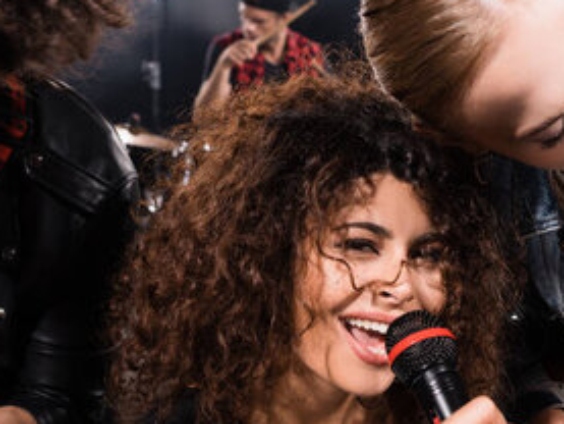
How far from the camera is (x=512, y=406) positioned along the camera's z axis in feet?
6.03

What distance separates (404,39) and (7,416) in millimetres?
1034

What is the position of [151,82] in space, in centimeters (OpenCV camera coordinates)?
(-112, -112, 773)

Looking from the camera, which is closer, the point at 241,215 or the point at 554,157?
the point at 554,157

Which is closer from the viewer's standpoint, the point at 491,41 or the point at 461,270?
the point at 491,41

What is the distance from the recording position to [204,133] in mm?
1702

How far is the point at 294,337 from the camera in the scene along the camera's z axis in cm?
151

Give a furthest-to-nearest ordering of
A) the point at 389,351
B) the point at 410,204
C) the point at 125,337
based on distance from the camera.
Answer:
the point at 125,337 > the point at 410,204 > the point at 389,351

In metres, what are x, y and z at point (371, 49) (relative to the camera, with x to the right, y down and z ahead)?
(0.13, -0.24, 1.28)

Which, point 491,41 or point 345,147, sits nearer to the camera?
point 491,41

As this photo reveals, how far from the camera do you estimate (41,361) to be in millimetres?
1805

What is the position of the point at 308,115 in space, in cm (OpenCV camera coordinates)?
(5, -17, 155)

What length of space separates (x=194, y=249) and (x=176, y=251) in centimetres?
5

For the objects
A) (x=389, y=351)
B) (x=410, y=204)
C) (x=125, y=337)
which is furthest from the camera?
(x=125, y=337)

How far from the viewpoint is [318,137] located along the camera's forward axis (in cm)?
151

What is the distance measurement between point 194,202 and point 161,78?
6.66 meters

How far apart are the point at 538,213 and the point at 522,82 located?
54 cm

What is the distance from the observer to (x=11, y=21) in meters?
1.66

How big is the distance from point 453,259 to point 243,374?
416 mm

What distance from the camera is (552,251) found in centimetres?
165

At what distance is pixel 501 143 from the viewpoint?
125 centimetres

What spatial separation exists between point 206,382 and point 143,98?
6.81 meters

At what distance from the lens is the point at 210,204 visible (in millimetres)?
1572
